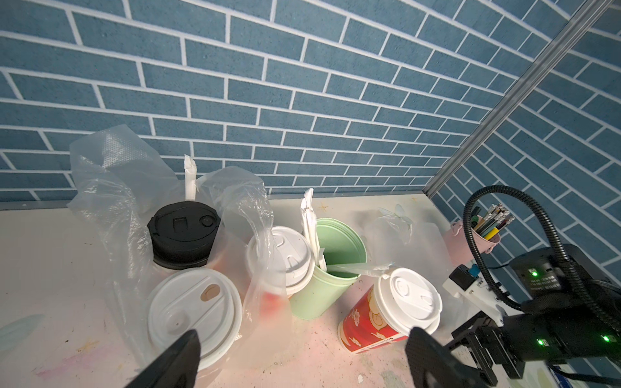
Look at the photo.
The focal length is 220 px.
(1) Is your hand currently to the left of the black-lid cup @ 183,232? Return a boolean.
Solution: false
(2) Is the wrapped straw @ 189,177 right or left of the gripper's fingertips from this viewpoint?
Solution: left
